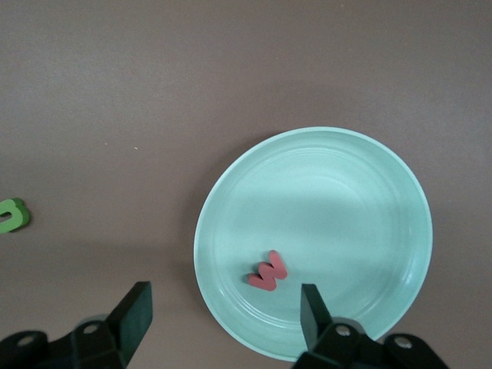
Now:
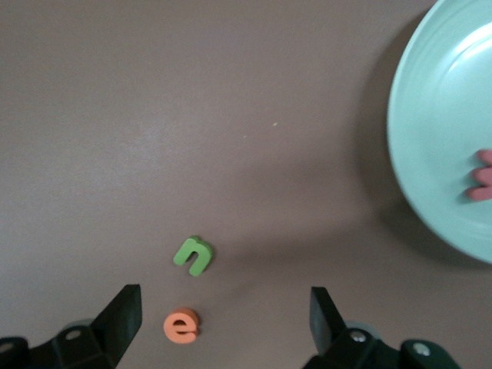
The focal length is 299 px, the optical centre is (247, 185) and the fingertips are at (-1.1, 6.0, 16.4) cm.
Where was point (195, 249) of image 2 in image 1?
[10, 211]
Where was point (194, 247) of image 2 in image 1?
[11, 208]
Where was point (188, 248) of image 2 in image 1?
[5, 207]
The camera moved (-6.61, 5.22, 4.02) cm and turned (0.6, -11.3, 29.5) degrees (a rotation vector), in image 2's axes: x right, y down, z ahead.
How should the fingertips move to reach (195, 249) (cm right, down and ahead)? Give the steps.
Same point in image 1: (10, 211)
Lens distortion: small
Without the rotation = (10, 211) rotated by (-0.6, 11.3, -29.5) degrees = (129, 298)
Parallax in x = 129 − 195 = -66 px
Pixels from centre = 129 − 247 = -118 px
Depth = (focal length × move right − pixels from centre × move ahead) ÷ parallax = (299 × (-6.61) − (-118) × 4.02) ÷ (-66) = (-1976.39 − (-474.36)) ÷ (-66) = -1502.03 ÷ (-66) = 22.8 cm
Right of the camera = (x − centre x) × depth ÷ focal length = (195 − 247) × 22.8 ÷ 299 = -4.0 cm
Down from the camera = (y − centre y) × depth ÷ focal length = (249 − 185) × 22.8 ÷ 299 = 4.9 cm
Offset = (right, down, depth) − fingertips = (-4.0, 4.9, 22.8) − (-1.1, 6.0, 16.4) = (-2.9, -1.1, 6.4) cm
Would the fingertips close on that exact spot? no
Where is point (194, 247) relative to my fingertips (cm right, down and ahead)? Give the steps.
Same point in image 1: (11, 208)
Lens distortion: small
Without the rotation = (11, 208) rotated by (-0.6, 11.3, -29.5) degrees = (128, 295)
Parallax in x = 128 − 194 = -66 px
Pixels from centre = 128 − 247 = -119 px
Depth = (focal length × move right − pixels from centre × move ahead) ÷ parallax = (299 × (-6.61) − (-119) × 4.02) ÷ (-66) = (-1976.39 − (-478.38)) ÷ (-66) = -1498.01 ÷ (-66) = 22.7 cm
Right of the camera = (x − centre x) × depth ÷ focal length = (194 − 247) × 22.7 ÷ 299 = -4.0 cm
Down from the camera = (y − centre y) × depth ÷ focal length = (247 − 185) × 22.7 ÷ 299 = 4.7 cm
Offset = (right, down, depth) − fingertips = (-4.0, 4.7, 22.7) − (-1.1, 6.0, 16.4) = (-2.9, -1.3, 6.3) cm
Would the fingertips close on that exact spot? no
